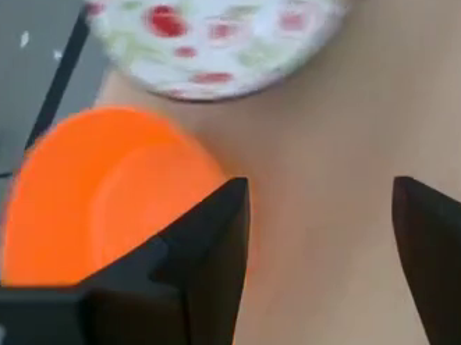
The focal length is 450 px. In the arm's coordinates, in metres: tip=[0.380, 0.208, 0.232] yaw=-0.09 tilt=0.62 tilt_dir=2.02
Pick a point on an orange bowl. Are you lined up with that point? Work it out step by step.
Orange bowl: at (117, 173)
Going straight down, the gripper lands at: (413, 201)
Gap right in the image ≈ -0.132 m
Gap up in the image ≈ 0.015 m
Image right, in the arm's axes = (cos(yaw), sin(yaw)) = (cos(-0.09), sin(-0.09)) = (0.996, -0.090)
Image up, in the arm's axes = (-sin(yaw), cos(yaw)) = (0.090, 0.996)
Move = gap right · image right + gap up · image up = -0.132 · (0.996, -0.090) + 0.015 · (0.090, 0.996) = (-0.130, 0.027) m
Goal = tip + move = (0.380, 0.208) + (-0.130, 0.027) = (0.250, 0.235) m
Distance to move = √((-0.130)² + 0.027²) = 0.133 m
Lined up (within 0.02 m)? 0.133 ≥ 0.02, so no
